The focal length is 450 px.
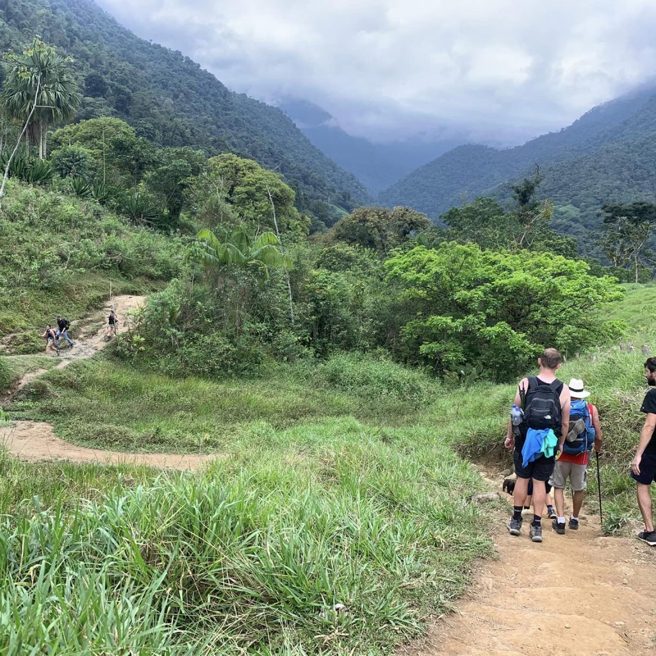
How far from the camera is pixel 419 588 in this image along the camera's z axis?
278 centimetres

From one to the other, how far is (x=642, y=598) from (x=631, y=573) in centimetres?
39

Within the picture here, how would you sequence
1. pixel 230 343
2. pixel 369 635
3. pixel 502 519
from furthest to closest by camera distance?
pixel 230 343, pixel 502 519, pixel 369 635

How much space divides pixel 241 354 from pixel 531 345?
8.62m

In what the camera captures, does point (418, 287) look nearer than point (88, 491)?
No

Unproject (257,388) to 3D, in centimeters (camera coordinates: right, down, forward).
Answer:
(-194, 166, 1237)

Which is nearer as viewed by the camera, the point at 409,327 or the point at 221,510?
the point at 221,510

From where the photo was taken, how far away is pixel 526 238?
2988cm

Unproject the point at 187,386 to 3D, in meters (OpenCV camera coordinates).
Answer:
(-3.60, 1.50, 11.55)

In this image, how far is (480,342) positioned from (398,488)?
1159cm

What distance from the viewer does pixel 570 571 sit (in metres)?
3.26

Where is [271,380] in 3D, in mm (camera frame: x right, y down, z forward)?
(-1686, 1572, 13438)

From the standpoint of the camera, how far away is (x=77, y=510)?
2.70m

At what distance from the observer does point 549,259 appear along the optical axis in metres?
14.8

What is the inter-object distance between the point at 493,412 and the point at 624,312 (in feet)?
39.0

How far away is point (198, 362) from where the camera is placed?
13078 millimetres

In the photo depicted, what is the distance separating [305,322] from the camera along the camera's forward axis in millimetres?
17203

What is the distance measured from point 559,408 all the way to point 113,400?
9.63 metres

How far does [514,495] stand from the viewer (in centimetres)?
413

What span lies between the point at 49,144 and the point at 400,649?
44.7 metres

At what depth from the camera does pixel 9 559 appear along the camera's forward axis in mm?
2373

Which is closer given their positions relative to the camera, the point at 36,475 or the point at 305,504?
the point at 305,504

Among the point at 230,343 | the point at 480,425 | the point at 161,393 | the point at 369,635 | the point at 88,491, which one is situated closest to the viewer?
the point at 369,635
